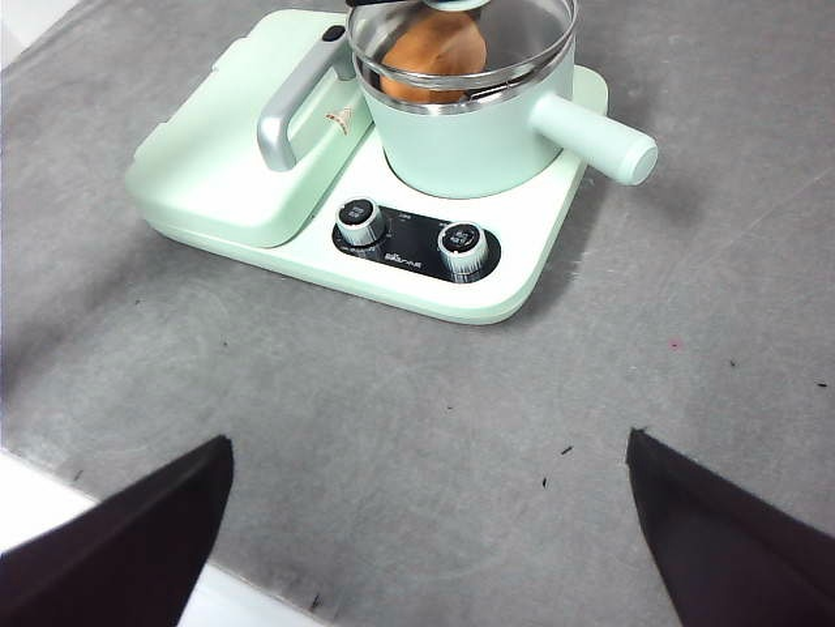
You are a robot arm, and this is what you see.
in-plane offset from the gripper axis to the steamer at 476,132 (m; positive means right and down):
[+0.03, -0.04]
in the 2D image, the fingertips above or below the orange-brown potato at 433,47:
below
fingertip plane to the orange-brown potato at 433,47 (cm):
35
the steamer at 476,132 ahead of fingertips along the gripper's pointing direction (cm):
30
